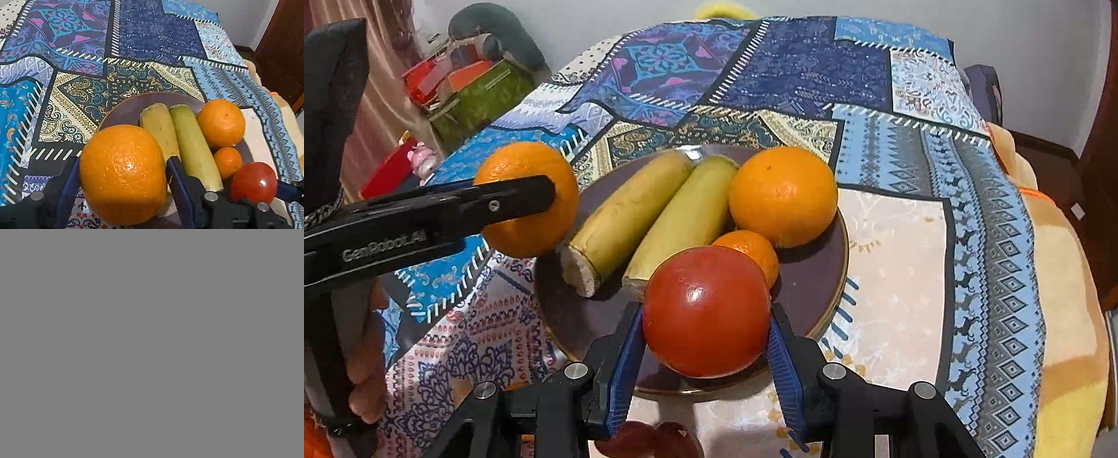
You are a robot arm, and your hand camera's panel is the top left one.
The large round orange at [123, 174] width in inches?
Around 2.0 inches
